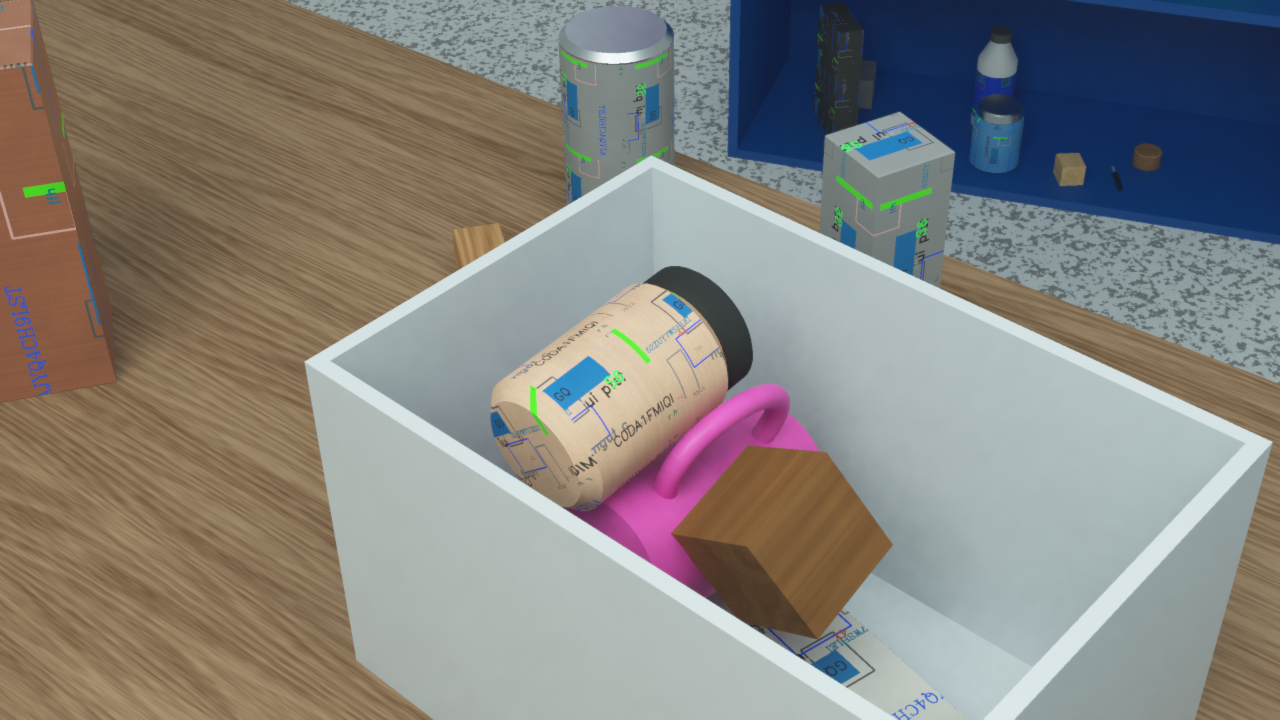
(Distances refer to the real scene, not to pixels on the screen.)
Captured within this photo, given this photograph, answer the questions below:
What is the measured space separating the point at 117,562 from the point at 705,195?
33.1 centimetres

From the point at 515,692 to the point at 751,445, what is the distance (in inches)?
5.58

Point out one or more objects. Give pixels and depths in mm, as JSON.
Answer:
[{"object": "cube", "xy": [783, 539], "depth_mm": 637}, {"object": "can", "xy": [615, 94], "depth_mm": 964}]

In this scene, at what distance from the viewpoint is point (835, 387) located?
754mm

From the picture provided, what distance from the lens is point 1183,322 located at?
2127 millimetres

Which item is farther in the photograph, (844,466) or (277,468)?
(277,468)

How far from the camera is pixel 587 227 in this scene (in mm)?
751

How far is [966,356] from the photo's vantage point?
690 mm

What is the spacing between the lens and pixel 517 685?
2.191 ft

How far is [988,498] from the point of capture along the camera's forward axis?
72.1cm

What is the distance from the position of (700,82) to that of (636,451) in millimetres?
2030

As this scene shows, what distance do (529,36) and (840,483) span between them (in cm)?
218.7

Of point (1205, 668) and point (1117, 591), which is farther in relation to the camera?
point (1205, 668)

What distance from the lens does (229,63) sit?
1.206 metres

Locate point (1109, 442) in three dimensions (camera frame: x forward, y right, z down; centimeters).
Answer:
(65.9, 18.1, 3.2)

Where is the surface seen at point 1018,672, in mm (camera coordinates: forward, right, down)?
(751, 166, 137)

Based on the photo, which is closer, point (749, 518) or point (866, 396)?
point (749, 518)

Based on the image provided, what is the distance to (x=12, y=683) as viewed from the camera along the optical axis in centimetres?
75.9
